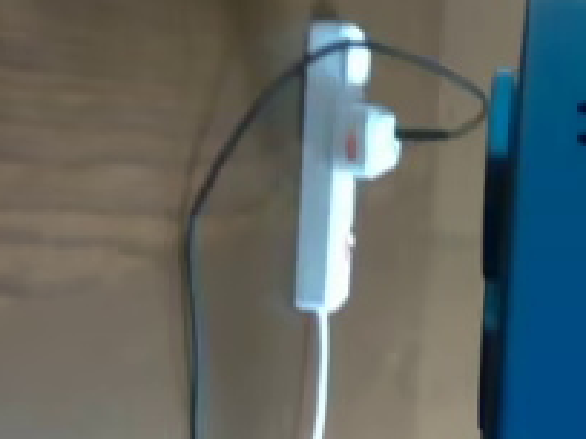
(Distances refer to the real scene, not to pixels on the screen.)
The vector from the spot at pixel (308, 294) to the spot at pixel (130, 67) has a length of 27.2 centimetres.
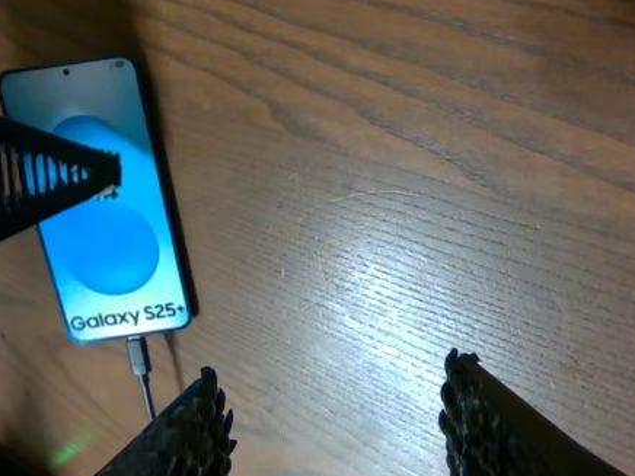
The vector from the spot at pixel (70, 44) to the spot at pixel (539, 125) has a length of 25.2 centimetres.
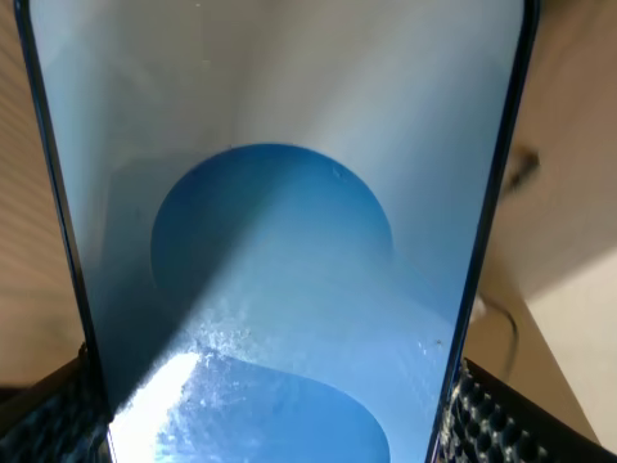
The vector from the spot at pixel (18, 203) to the spot at pixel (534, 144) has a length of 23.7 centimetres.
